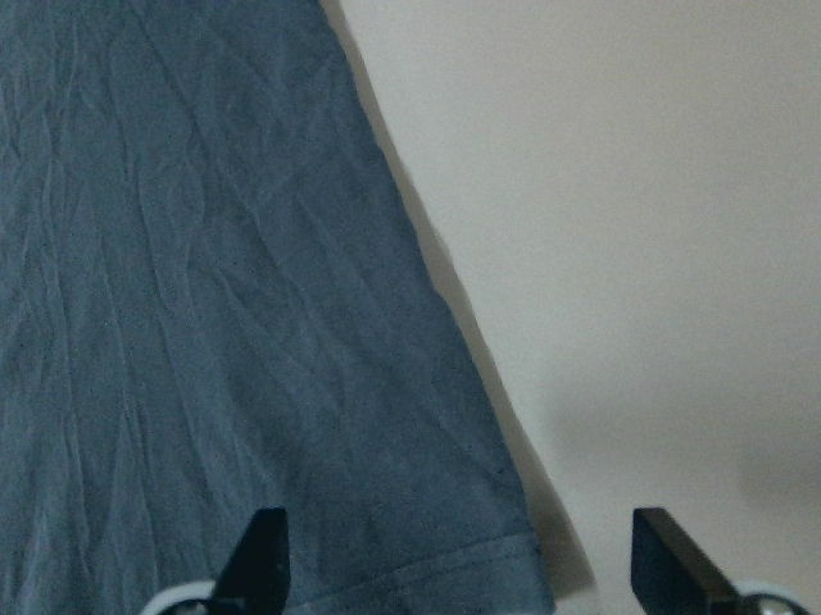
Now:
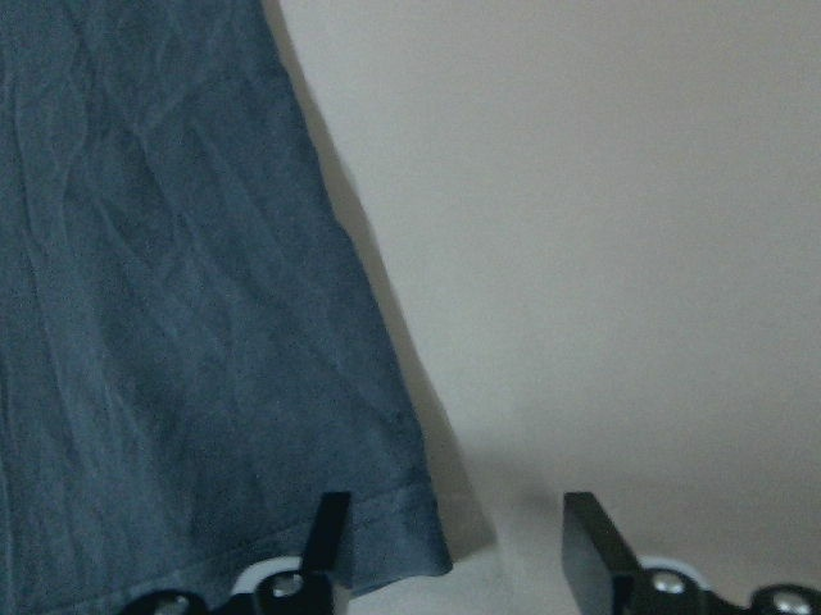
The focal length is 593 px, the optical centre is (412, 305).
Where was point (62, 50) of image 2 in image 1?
[177, 133]
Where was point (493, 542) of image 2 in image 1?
[592, 583]
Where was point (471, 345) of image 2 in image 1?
[565, 406]
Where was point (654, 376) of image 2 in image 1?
[738, 438]
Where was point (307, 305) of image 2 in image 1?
[412, 368]
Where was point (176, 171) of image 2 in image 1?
[287, 244]
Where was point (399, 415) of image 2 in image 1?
[501, 469]
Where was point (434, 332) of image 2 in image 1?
[529, 394]
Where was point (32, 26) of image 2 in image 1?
[149, 110]
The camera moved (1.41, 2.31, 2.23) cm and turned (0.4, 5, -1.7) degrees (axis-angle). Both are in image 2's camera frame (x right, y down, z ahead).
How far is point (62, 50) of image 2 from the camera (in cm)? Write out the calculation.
Same point in image 1: (177, 133)
Lens distortion: small
Corrected for the turn = (177, 133) rotated by (-0.4, -5, 1.7) degrees = (121, 123)
Shift in y = 123 - 50 = 73 px
Pixels from centre = 123 - 305 = -182 px
Depth = (focal length * move down - pixels from centre * move ahead) / shift = (593 * 2.31 - (-182) * 2.23) / 73 = (1369.83 - (-405.86)) / 73 = 1775.69 / 73 = 24.3 cm
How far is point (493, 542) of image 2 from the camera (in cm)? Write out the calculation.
Same point in image 1: (592, 583)
Lens distortion: small
Corrected for the turn = (592, 583) rotated by (-0.4, -5, 1.7) degrees = (529, 586)
Shift in y = 586 - 542 = 44 px
Pixels from centre = 586 - 305 = 281 px
Depth = (focal length * move down - pixels from centre * move ahead) / shift = (593 * 2.31 - 281 * 2.23) / 44 = (1369.83 - 626.63) / 44 = 743.2 / 44 = 16.9 cm
